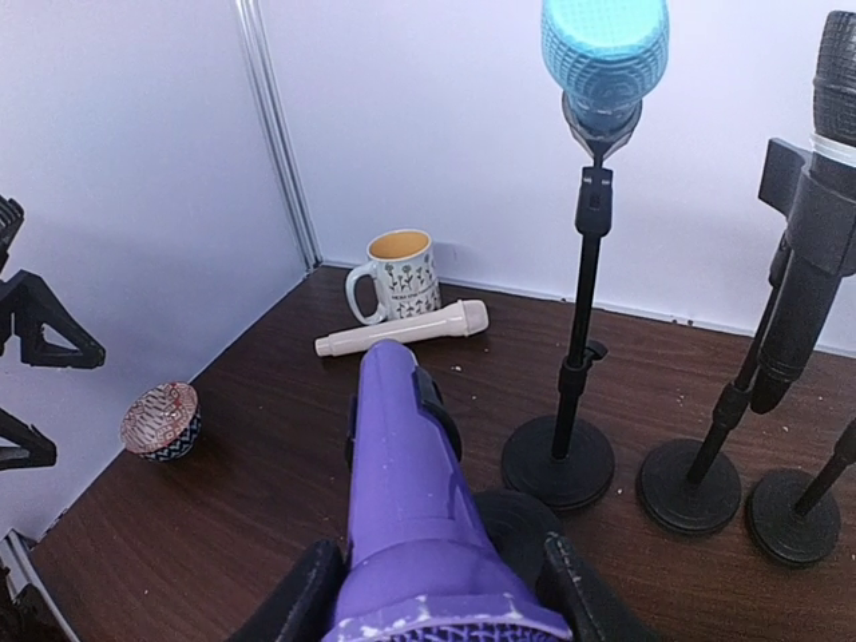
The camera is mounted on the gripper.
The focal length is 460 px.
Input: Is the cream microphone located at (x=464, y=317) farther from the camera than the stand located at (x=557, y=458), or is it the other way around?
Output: cream microphone
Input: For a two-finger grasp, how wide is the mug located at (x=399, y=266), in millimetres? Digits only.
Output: 119
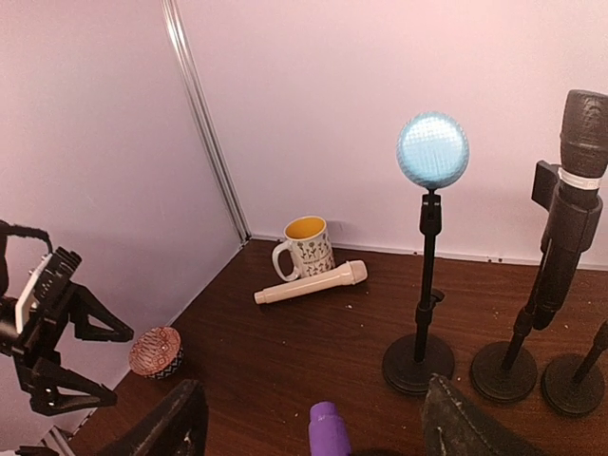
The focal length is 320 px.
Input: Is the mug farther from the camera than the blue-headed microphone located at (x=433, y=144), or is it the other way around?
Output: mug
